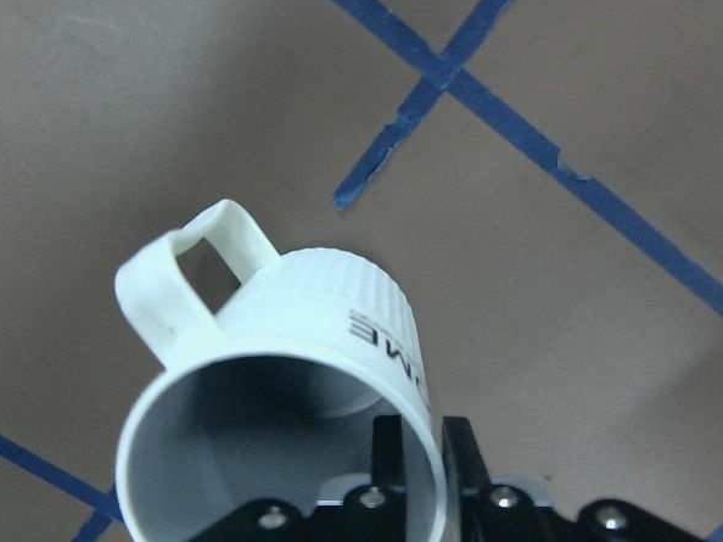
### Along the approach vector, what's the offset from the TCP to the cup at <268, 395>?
6.6 centimetres

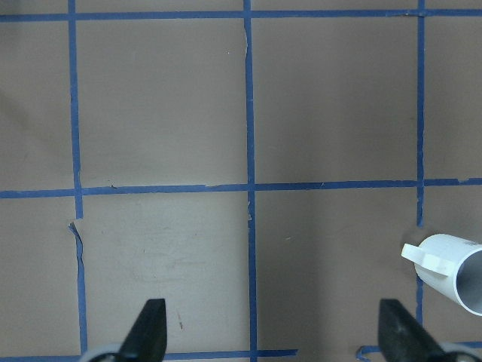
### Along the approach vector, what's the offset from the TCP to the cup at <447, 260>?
24.8 centimetres

